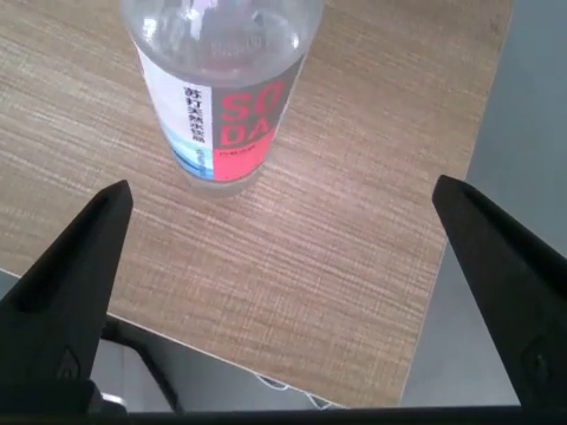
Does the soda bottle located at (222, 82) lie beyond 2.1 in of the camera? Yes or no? yes
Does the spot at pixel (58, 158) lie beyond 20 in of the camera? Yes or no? no
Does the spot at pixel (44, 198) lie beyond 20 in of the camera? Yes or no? no
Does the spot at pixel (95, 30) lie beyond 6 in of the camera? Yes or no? yes
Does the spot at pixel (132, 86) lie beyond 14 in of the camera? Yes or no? no
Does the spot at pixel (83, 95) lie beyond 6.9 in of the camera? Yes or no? yes
